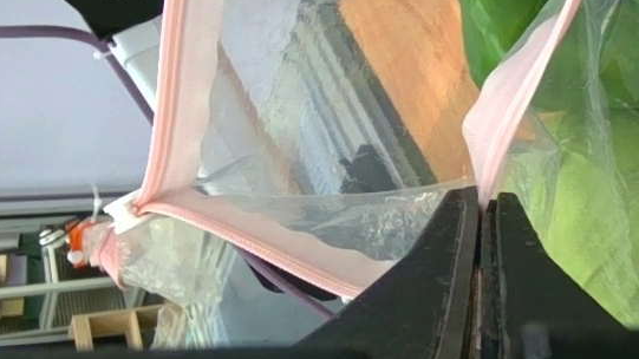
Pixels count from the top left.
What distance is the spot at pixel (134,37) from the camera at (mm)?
about 442 millimetres

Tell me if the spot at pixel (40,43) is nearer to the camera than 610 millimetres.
no

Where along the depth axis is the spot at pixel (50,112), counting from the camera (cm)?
about 85.9 centimetres

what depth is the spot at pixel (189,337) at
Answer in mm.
about 1273 millimetres

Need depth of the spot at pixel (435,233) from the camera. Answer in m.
about 0.118 metres

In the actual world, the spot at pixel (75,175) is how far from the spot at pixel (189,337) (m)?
about 0.430 metres

